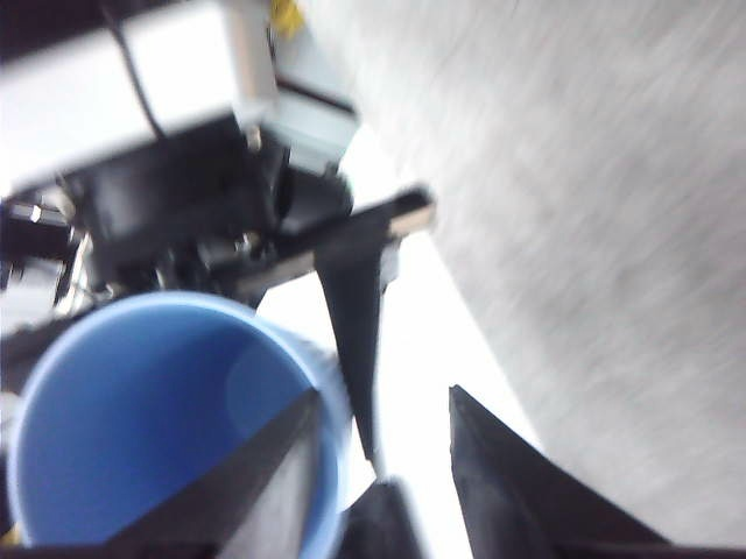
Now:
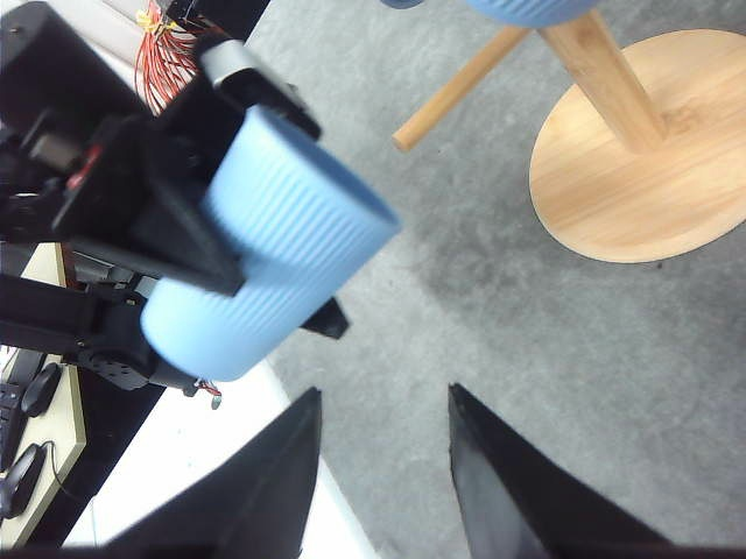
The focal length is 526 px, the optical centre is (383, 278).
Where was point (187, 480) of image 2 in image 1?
[324, 336]
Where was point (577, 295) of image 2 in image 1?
out of view
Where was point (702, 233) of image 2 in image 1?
out of view
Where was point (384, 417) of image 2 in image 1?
[565, 310]
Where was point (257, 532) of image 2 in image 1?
on the gripper
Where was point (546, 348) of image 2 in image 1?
out of view
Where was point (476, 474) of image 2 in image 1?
on the gripper
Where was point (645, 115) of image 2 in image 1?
out of view
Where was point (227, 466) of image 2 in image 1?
on the gripper
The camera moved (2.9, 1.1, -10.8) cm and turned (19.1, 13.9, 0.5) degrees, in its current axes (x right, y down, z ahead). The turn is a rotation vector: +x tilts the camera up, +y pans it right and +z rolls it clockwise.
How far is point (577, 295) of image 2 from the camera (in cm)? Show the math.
Match in image 1: out of view, so can't triangulate
Estimated depth: about 32.2 cm
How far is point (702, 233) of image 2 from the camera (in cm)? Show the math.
Match in image 1: out of view, so can't triangulate
Estimated depth: about 27.9 cm
